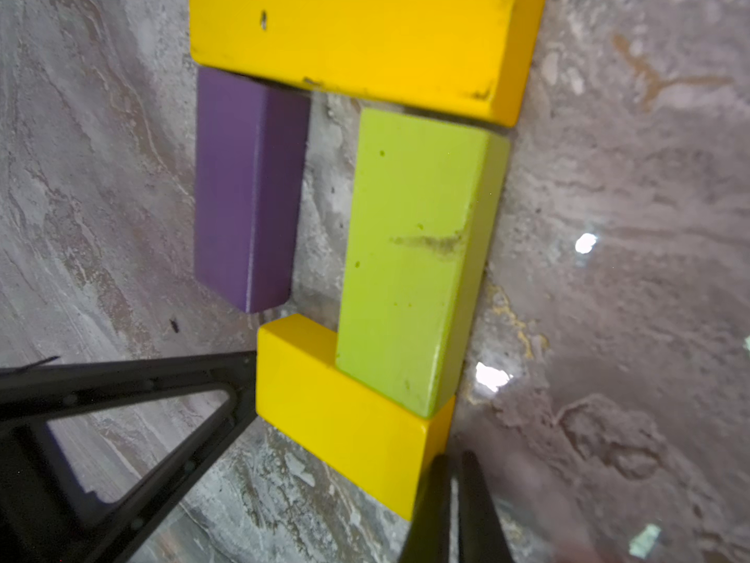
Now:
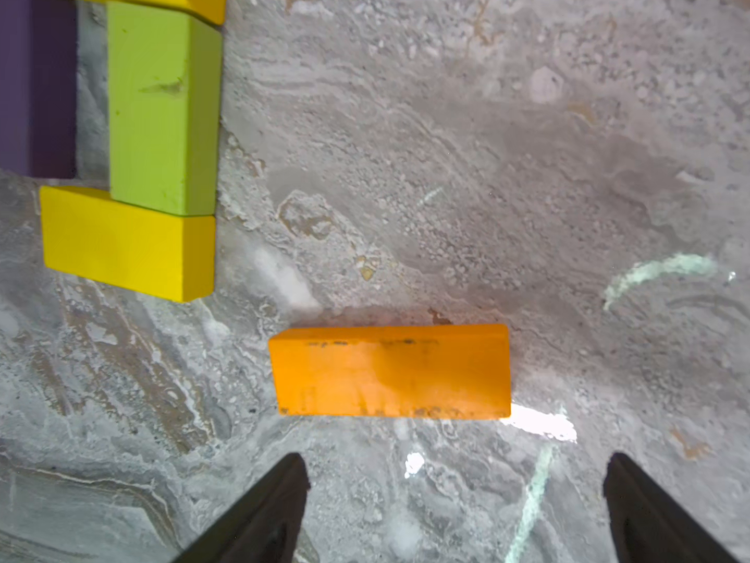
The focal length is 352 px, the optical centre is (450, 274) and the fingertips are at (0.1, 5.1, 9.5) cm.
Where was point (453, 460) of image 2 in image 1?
out of view
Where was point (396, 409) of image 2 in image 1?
out of view
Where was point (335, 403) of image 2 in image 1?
out of view
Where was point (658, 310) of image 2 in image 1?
out of view
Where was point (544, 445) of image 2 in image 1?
out of view
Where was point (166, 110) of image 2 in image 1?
[428, 275]
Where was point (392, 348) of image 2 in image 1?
out of view
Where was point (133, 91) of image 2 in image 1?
[382, 239]
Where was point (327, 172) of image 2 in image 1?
[668, 385]
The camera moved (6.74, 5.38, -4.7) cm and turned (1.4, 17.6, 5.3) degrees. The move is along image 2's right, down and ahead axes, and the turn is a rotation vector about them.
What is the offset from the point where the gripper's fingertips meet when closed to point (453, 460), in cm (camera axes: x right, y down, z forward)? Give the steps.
Same point in image 1: out of view, so can't triangulate
Depth by eye ≈ 14.1 cm
Right of the camera ≈ 0.1 cm
Down from the camera ≈ 7.0 cm
From the fingertips = (right, down, depth) − fingertips = (0.1, 7.0, 14.1) − (0.1, 5.1, 9.5) = (0.0, 1.9, 4.6) cm
Would the fingertips close on that exact spot? no
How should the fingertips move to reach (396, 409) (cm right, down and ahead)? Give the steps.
Same point in image 1: out of view, so can't triangulate
Depth by eye ≈ 12.5 cm
Right of the camera ≈ -1.9 cm
Down from the camera ≈ 4.5 cm
From the fingertips = (right, down, depth) − fingertips = (-1.9, 4.5, 12.5) − (0.1, 5.1, 9.5) = (-2.0, -0.6, 3.0) cm
Would the fingertips close on that exact spot? no
